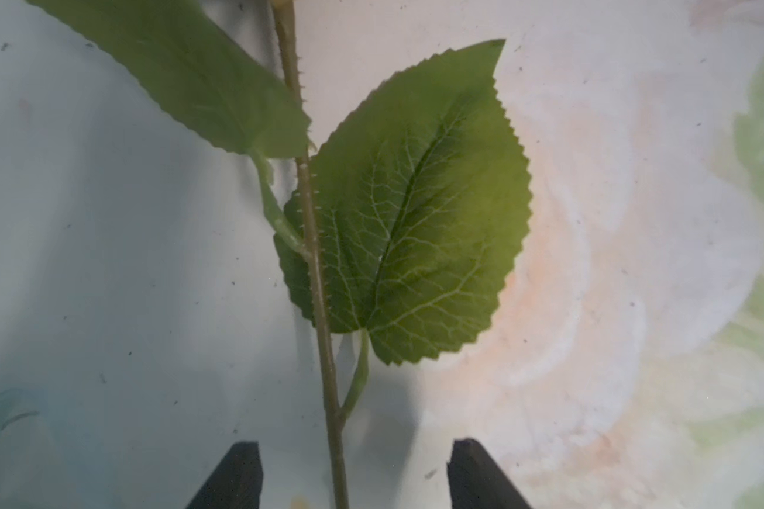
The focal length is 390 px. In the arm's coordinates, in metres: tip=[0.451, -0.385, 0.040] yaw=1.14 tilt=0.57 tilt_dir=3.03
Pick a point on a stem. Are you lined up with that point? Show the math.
Stem: at (364, 348)
Where the gripper would land: (369, 408)
Error right in the image ~ -0.002 m
Error up in the image ~ 0.016 m
Image right, in the arm's axes = (cos(yaw), sin(yaw)) = (cos(1.14), sin(1.14)) = (0.418, 0.909)
Image up, in the arm's axes = (-sin(yaw), cos(yaw)) = (-0.909, 0.418)
Move = error right * image right + error up * image up = -0.002 * (0.418, 0.909) + 0.016 * (-0.909, 0.418) = (-0.015, 0.005) m
New position = tip + move = (0.451, -0.385) + (-0.015, 0.005) = (0.436, -0.380) m
Distance to move = sqrt((-0.015)**2 + 0.005**2) = 0.016 m
Lined up (within 0.02 m)? 0.016 < 0.02, so yes
